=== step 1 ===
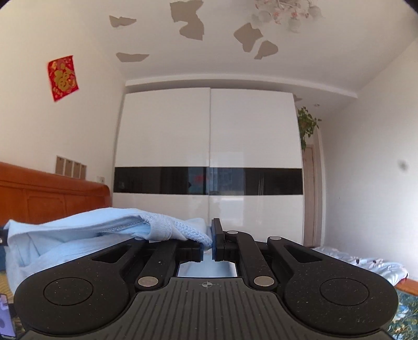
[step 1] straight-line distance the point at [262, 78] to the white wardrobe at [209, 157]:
3.9 feet
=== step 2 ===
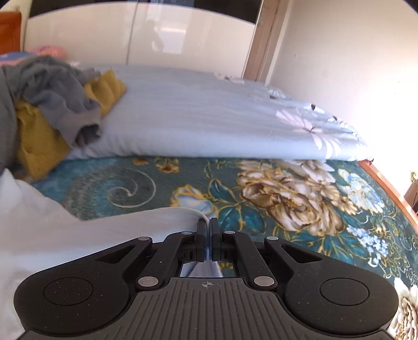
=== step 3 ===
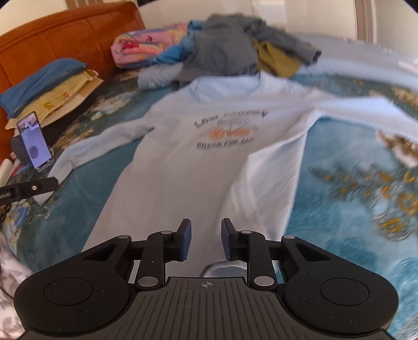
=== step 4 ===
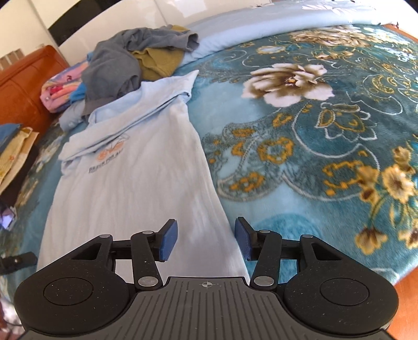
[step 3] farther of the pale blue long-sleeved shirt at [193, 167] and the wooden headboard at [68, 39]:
The wooden headboard
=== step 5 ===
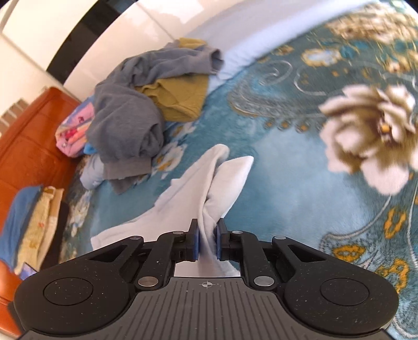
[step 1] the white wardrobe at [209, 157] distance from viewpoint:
6.6 feet
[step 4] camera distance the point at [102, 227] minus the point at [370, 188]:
0.3 feet
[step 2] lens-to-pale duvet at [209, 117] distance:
1.4 feet
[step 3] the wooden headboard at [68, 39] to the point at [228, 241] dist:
4.0 feet
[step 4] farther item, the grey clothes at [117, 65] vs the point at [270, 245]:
The grey clothes at [117, 65]
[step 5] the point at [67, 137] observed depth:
3.2 feet
